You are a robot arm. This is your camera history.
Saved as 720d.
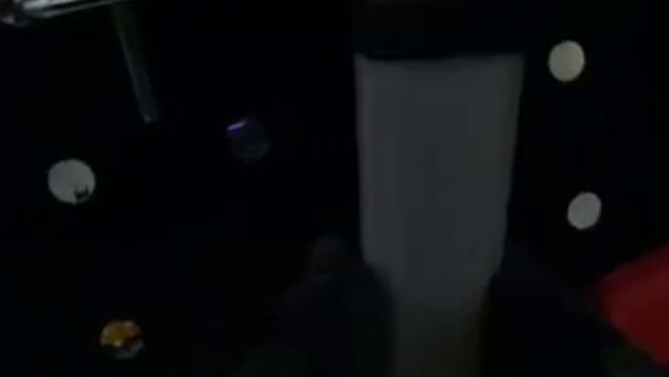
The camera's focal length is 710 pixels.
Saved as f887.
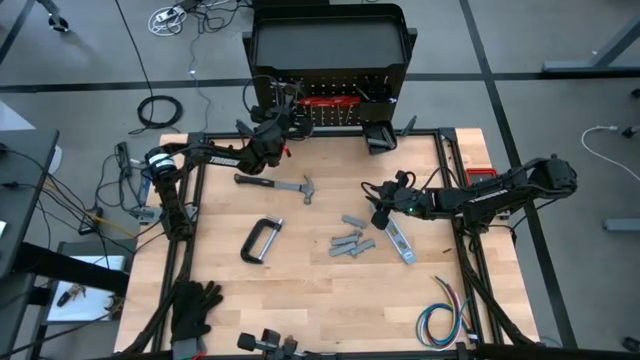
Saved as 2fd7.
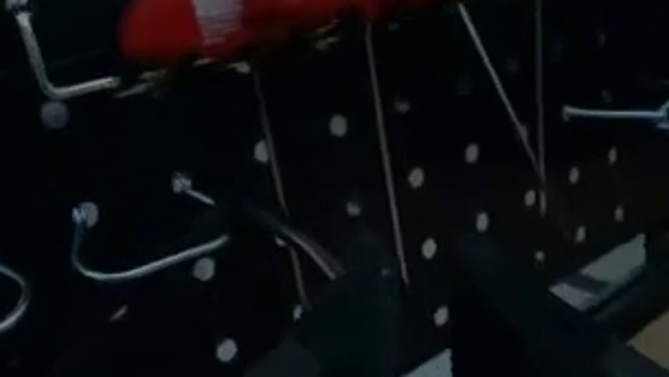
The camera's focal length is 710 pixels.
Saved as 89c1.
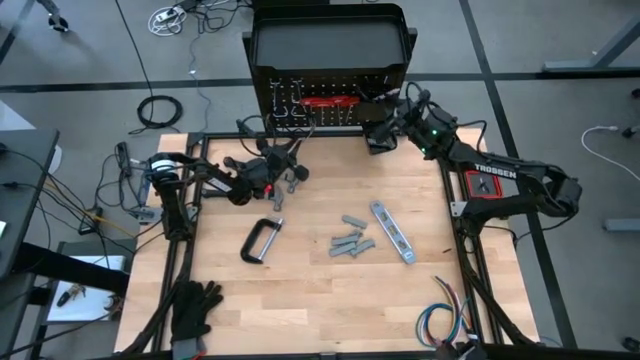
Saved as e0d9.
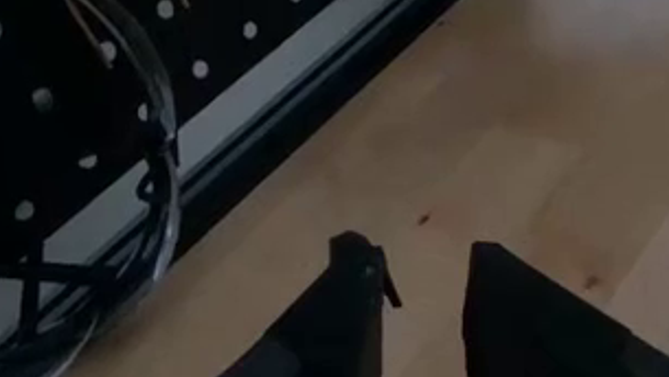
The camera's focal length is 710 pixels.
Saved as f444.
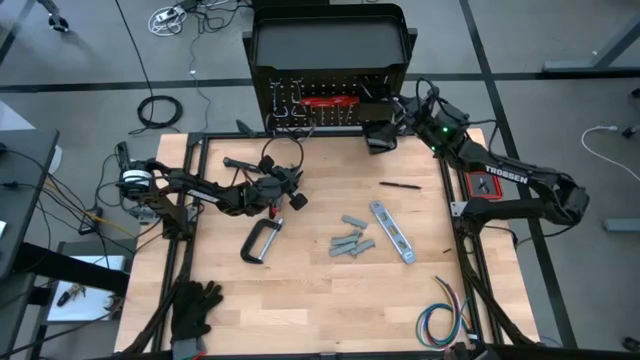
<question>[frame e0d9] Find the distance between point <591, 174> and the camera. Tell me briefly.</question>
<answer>Around 27.0 cm.</answer>
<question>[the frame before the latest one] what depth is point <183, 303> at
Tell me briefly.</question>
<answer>30.0 cm from the camera.</answer>
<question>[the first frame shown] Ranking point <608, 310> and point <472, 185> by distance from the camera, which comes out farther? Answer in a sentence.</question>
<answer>Point <608, 310> is further away.</answer>
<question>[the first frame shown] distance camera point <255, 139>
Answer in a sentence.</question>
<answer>Point <255, 139> sits about 13.2 cm away.</answer>
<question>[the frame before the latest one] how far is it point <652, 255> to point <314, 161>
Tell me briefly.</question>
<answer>approx 15.9 cm</answer>
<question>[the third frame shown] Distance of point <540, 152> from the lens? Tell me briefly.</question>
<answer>Close to 33.0 cm.</answer>
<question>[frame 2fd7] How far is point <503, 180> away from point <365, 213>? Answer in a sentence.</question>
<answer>They're about 7.7 cm apart.</answer>
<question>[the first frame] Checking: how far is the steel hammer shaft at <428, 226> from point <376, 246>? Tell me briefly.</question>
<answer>Straight line: 0.8 cm.</answer>
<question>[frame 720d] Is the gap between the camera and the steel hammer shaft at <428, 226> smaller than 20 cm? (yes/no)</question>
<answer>yes</answer>
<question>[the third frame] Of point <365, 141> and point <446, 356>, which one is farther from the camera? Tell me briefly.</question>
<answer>Point <446, 356>, I'd say.</answer>
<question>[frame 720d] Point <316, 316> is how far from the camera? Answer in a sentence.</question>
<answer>It's 7.8 cm away.</answer>
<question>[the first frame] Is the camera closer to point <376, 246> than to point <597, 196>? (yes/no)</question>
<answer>yes</answer>
